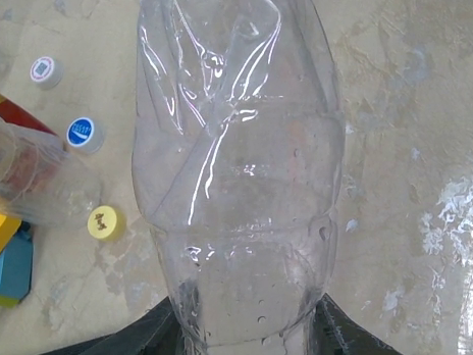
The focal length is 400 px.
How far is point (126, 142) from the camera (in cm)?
35.8
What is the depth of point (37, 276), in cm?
34.8
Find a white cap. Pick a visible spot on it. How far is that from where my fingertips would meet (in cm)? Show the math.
Where the fingertips would meet: pixel (252, 295), depth: about 14.8 cm
White cap: pixel (47, 70), depth: about 38.8 cm
Ahead = object depth - fingertip depth = 38.8 - 14.8 = 24.0 cm
Right of the fingertips: about -21.6 cm
Down from the fingertips: about -18.1 cm
Distance = sqrt(ahead^2 + right^2 + down^2) = sqrt(24.0^2 + (-21.6)^2 + (-18.1)^2) = 37.0 cm
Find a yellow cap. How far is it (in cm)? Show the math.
Position in the image: (106, 225)
Opposite edges: (88, 223), (124, 223)
Size in the image = 124 - 88 = 36 px
Real size: about 3.1 cm
Distance = focal length * real size / size in the image = 400 * 3.1 / 36 = 34.4 cm
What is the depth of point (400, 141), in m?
0.297
